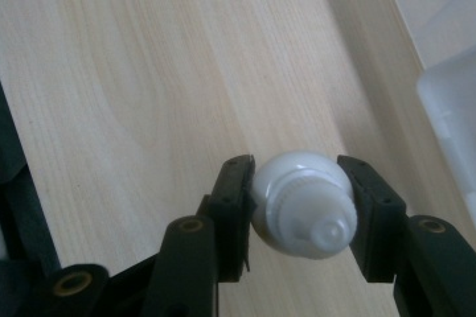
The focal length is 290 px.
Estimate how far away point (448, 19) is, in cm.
15.6
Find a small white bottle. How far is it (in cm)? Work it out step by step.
Pixel: (303, 202)
Edge pixels: (256, 207), (354, 203)
Size in the image = √((354 - 256)² + (207 - 203)²) = 98 px
Real size ≈ 2.7 cm
Depth = focal length × real size / size in the image = 290 × 2.7 / 98 = 8.0 cm
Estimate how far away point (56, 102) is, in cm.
14.9
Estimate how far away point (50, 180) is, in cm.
14.7
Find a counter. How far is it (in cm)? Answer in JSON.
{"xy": [151, 99], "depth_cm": 15.1}
